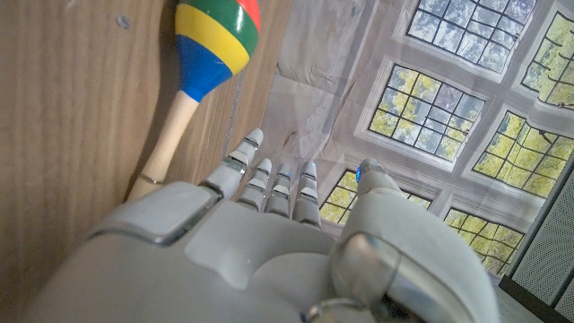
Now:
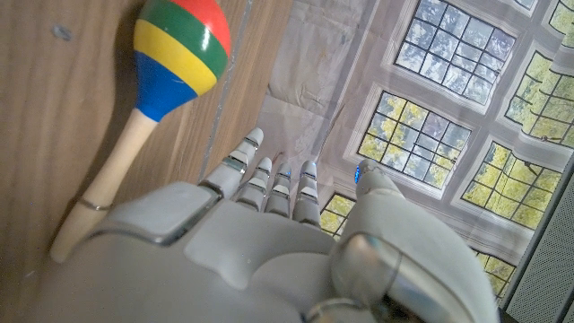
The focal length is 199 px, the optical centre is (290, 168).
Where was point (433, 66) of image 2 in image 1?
[447, 35]
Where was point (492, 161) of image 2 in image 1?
[506, 131]
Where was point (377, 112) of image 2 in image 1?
[388, 87]
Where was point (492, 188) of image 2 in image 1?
[504, 159]
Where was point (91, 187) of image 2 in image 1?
[149, 163]
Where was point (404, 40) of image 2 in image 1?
[417, 8]
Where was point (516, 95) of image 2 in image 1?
[534, 61]
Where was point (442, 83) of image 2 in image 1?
[456, 53]
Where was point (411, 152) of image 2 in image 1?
[422, 126]
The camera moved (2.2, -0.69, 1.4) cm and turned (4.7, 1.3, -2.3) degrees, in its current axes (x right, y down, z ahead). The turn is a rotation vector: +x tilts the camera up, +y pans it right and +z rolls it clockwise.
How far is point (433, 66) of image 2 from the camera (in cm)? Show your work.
Same point in image 1: (447, 35)
Lens distortion: small, but non-square pixels can throw off triangulation
Estimated depth ~ 51.6 cm
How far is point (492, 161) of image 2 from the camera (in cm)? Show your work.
Same point in image 1: (506, 131)
Lens distortion: small
Corrected for the turn = (506, 131) rotated by (-4.7, -1.3, 2.3) degrees = (495, 157)
Shift in y = 157 - 161 = -4 px, too small to triangulate
Estimated depth ~ 56.1 cm
